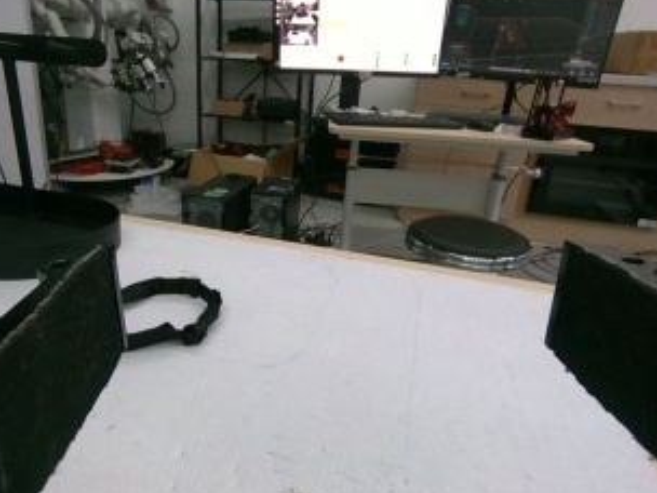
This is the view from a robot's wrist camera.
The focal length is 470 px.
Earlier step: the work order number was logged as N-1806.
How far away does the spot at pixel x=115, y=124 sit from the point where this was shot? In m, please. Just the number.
3.13
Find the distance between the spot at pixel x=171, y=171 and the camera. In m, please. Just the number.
3.41
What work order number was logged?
The work order number logged was N-1806.
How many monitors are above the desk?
Two monitors
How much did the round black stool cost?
The photo can't show what the stool cost.
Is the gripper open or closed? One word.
Open
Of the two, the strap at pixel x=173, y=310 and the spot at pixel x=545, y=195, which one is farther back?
spot at pixel x=545, y=195
